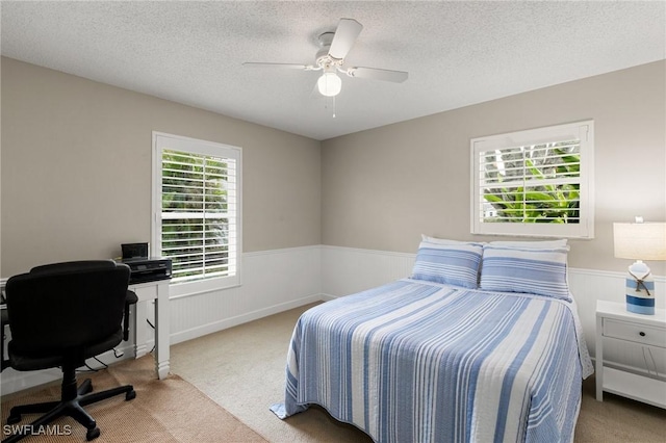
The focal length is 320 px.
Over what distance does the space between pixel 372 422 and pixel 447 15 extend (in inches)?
92.2

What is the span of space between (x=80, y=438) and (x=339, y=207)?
354cm

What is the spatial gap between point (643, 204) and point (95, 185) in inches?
178

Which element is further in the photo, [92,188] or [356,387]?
[92,188]

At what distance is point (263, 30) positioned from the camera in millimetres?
2033

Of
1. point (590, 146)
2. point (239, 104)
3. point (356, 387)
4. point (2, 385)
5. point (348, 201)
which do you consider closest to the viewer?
point (356, 387)

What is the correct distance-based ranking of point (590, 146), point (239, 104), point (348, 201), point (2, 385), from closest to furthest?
point (2, 385) → point (590, 146) → point (239, 104) → point (348, 201)

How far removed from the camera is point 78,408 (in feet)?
6.47

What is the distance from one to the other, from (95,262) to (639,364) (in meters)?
3.91

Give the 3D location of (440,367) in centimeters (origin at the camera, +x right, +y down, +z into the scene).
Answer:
(51, 69, 152)

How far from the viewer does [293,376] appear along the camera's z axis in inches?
83.4

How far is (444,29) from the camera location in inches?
79.4

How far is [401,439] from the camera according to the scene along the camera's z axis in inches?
63.5

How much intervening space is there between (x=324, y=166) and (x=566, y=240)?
3.19m

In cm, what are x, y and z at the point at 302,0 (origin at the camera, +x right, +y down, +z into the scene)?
(-17, -121, 174)

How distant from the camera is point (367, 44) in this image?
2.19 m

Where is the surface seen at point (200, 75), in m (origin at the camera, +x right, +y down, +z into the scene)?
(-1.11, -1.22, 2.67)

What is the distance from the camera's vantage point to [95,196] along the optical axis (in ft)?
9.09

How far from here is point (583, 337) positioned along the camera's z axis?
93.6 inches

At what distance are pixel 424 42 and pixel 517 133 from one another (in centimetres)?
158

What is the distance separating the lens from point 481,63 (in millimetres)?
2469

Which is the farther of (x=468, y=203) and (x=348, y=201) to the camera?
(x=348, y=201)
